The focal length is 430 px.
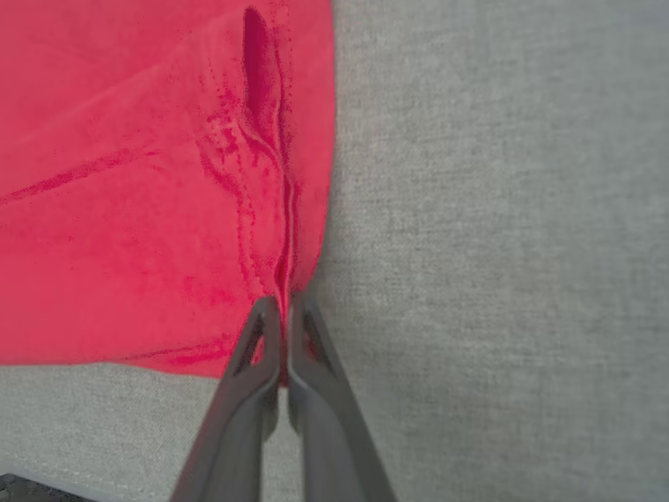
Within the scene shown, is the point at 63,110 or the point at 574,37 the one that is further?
the point at 63,110

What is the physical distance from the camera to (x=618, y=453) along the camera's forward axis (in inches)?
3.79

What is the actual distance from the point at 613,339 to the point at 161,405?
0.130m

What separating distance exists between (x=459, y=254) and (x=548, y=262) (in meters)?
0.019

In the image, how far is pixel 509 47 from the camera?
11.5cm

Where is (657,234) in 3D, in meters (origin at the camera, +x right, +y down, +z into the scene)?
(0.068, -0.003, 0.100)

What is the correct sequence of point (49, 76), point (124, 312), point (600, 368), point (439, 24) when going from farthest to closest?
point (49, 76)
point (124, 312)
point (439, 24)
point (600, 368)

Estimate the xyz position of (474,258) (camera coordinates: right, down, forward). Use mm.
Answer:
(34, 2, 112)

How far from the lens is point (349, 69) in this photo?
12.8cm

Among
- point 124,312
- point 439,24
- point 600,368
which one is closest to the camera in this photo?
point 600,368

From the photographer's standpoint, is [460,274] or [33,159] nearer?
[460,274]

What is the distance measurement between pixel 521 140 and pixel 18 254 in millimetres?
177

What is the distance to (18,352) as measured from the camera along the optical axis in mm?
158

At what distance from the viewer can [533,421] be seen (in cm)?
10.2

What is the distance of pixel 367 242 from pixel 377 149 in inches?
1.02

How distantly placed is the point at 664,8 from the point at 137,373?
179mm

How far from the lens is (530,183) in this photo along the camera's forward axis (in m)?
0.109

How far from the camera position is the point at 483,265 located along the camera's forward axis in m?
0.111

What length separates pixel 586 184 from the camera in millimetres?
106

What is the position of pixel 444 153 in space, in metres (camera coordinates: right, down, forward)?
(0.028, -0.025, 0.117)

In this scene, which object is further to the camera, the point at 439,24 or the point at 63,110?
the point at 63,110

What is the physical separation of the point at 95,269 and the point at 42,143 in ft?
0.176

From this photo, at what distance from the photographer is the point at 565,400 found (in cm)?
10.1
